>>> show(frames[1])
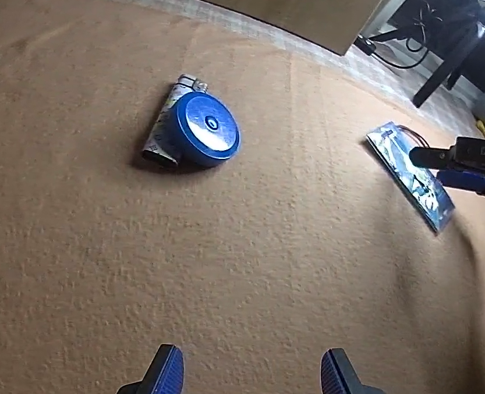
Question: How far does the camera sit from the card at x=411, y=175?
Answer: From where the picture was taken, the card at x=411, y=175 is about 12.0 inches away.

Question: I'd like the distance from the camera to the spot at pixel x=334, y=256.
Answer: The spot at pixel x=334, y=256 appears at a camera distance of 8.9 inches.

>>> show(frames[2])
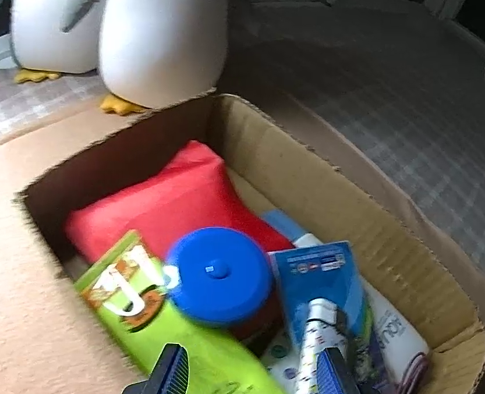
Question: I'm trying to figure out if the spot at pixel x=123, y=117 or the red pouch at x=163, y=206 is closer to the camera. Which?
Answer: Of the red pouch at x=163, y=206 and the spot at pixel x=123, y=117, the one nearer the lens is the red pouch at x=163, y=206.

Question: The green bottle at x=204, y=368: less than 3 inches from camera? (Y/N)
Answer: N

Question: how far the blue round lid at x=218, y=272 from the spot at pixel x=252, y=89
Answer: The direct distance between the blue round lid at x=218, y=272 and the spot at pixel x=252, y=89 works out to 11.0 inches.

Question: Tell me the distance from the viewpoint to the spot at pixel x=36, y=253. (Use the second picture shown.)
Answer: The range from the camera to the spot at pixel x=36, y=253 is 8.6 inches.

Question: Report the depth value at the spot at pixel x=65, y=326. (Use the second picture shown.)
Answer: Seen from the camera, the spot at pixel x=65, y=326 lies at a depth of 7.5 inches.

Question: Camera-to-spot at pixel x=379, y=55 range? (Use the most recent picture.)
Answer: The estimated depth of the spot at pixel x=379, y=55 from the camera is 22.7 inches.

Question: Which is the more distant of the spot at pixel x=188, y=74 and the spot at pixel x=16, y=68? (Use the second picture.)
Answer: For the spot at pixel x=188, y=74 versus the spot at pixel x=16, y=68, the deeper object is the spot at pixel x=16, y=68.

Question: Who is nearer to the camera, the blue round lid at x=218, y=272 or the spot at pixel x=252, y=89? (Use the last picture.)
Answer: The nearer to the camera, of the blue round lid at x=218, y=272 and the spot at pixel x=252, y=89, is the blue round lid at x=218, y=272.

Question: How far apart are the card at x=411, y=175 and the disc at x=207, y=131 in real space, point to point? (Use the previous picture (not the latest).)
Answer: The actual distance between the card at x=411, y=175 and the disc at x=207, y=131 is close to 7.8 inches.

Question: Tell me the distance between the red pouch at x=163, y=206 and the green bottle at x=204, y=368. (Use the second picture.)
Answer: The Euclidean distance from the red pouch at x=163, y=206 to the green bottle at x=204, y=368 measures 3.5 inches.

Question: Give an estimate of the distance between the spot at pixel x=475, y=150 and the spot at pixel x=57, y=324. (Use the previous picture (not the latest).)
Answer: The actual distance between the spot at pixel x=475, y=150 and the spot at pixel x=57, y=324 is close to 11.0 inches.

